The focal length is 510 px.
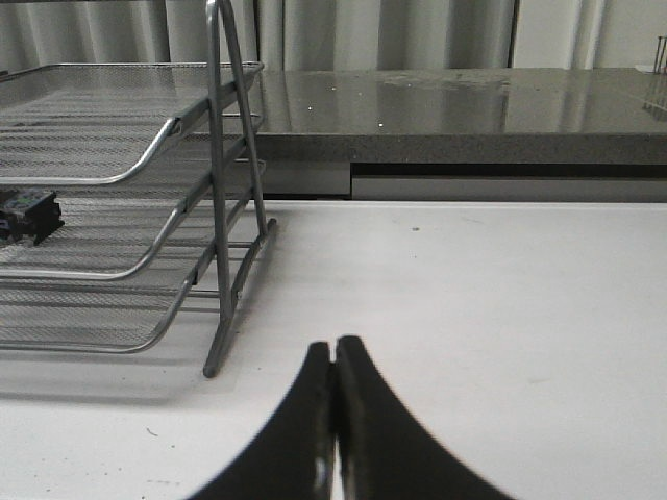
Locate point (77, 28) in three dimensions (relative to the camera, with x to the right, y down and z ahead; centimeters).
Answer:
(-60.1, -49.8, 123.3)

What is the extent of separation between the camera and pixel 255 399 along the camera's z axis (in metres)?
0.367

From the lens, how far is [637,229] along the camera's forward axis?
602 millimetres

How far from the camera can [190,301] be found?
481mm

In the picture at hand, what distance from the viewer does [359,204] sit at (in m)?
0.688

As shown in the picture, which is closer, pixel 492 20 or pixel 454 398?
pixel 454 398

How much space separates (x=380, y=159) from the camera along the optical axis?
0.666 m

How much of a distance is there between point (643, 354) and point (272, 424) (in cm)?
41.5

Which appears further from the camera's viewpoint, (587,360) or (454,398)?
(587,360)

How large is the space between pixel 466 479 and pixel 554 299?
0.455 m

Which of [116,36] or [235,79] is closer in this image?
[235,79]

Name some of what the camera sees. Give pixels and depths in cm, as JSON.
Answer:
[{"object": "bare tabletop", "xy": [500, 314], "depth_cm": 45.6}]

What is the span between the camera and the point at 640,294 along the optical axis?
18.95 inches

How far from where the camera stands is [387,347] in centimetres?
41.7

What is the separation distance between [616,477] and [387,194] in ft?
1.478

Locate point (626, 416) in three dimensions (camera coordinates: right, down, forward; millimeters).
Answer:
(198, 119, 346)

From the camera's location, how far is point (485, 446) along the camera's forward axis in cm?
32.7

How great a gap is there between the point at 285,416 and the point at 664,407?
1.213 ft
